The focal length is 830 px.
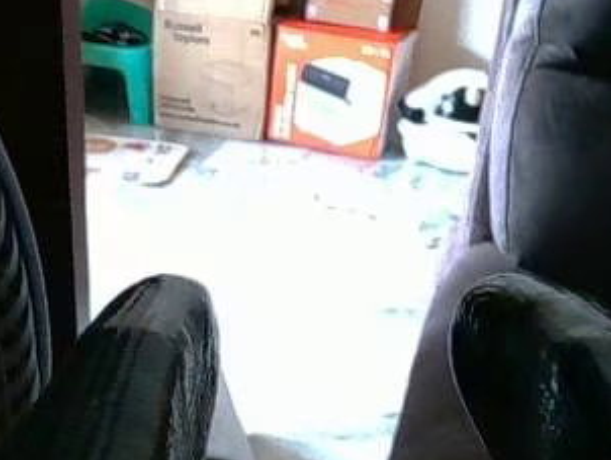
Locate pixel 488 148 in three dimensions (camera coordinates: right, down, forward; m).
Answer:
(0.181, -0.079, 0.809)

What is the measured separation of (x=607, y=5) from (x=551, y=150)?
0.130 metres

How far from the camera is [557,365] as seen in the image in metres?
0.075

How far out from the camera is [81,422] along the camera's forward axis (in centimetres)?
6.6

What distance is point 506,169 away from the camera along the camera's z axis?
74.6 centimetres

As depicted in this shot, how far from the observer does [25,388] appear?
25.4 centimetres

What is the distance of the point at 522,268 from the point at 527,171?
8.6cm

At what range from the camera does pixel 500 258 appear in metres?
0.745

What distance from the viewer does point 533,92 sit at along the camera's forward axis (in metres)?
0.730

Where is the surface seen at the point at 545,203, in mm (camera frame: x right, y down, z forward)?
(208, -23, 711)

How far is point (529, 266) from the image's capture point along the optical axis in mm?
726

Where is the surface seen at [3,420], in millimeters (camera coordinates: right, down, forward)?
(-96, 60, 254)

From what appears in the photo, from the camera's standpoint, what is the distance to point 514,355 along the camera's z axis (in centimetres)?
8.8

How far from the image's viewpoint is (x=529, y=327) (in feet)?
0.275
